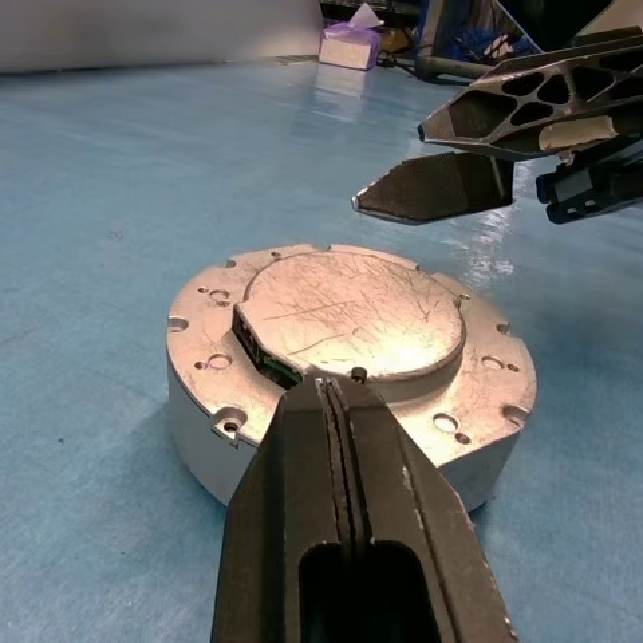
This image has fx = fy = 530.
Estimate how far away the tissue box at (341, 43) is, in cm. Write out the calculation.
Actual size ≈ 10.6 cm
Edges: (321, 40), (378, 51)
Apparent size = sqrt((378 - 321)^2 + (51 - 40)^2) = 58 px
Distance = focal length * actual size / apparent size = 530 * 10.6 / 58 = 96.9 cm
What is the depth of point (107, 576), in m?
0.11
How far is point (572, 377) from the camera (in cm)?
20.2
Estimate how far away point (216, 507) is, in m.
0.13
